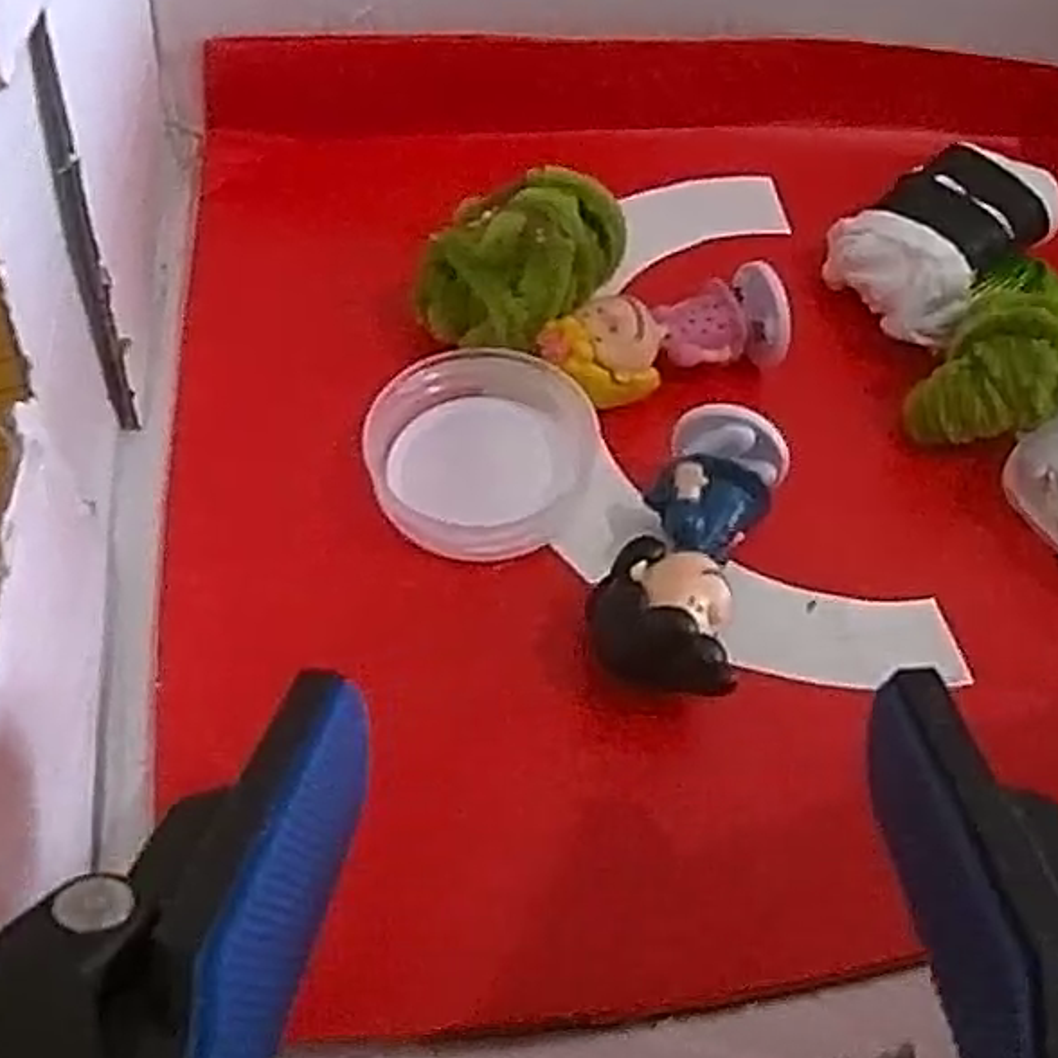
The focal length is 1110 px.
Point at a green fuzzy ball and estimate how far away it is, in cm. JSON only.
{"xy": [528, 247], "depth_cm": 19.7}
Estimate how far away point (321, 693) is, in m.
0.109
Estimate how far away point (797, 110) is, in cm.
27.0
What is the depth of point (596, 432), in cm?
19.2
